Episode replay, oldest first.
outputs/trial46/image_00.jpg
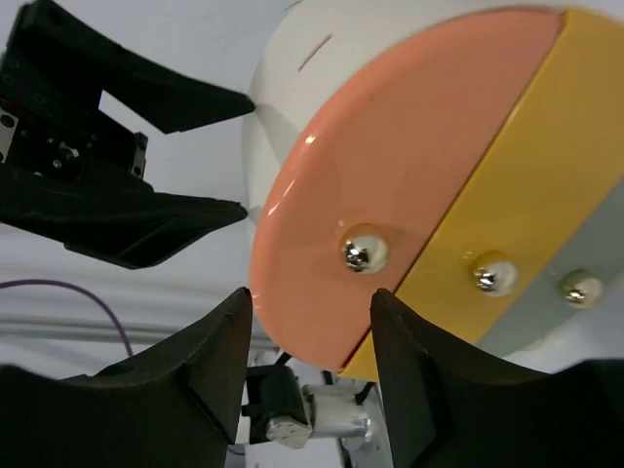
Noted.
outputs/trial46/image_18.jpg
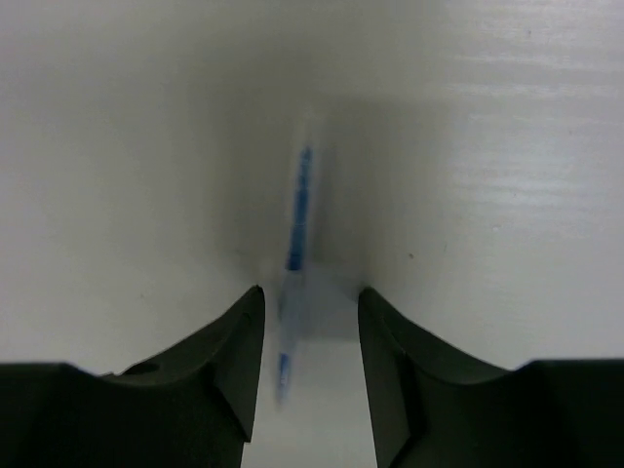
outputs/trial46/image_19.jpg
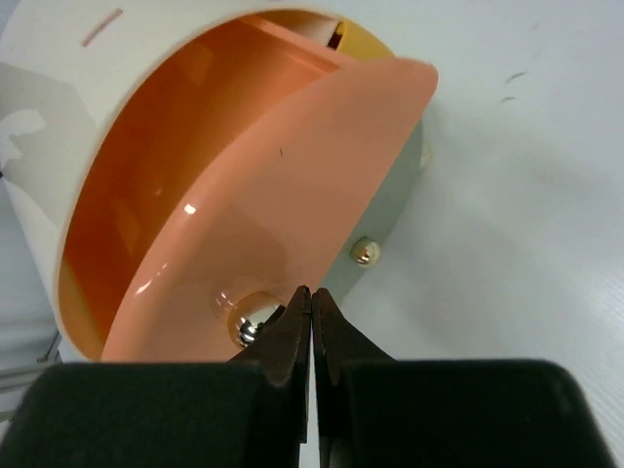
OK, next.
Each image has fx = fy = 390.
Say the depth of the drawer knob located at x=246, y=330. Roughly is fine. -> 0.13 metres
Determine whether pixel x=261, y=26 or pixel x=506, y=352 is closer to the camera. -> Pixel x=261, y=26
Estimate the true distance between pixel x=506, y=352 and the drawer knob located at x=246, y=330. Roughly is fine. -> 0.22 metres
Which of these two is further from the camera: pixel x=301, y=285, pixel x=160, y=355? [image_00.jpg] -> Pixel x=301, y=285
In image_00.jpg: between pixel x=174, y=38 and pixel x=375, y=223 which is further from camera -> Pixel x=174, y=38
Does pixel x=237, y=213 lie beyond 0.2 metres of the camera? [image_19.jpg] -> No
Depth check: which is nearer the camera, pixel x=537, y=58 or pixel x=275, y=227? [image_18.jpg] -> Pixel x=537, y=58
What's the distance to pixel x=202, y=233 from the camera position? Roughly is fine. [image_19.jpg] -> 0.11 metres
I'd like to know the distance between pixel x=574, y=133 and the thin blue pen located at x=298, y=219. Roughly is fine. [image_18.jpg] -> 0.09 metres
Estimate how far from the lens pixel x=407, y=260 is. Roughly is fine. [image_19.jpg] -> 0.33 metres
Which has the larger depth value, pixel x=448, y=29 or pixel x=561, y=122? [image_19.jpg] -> Pixel x=448, y=29
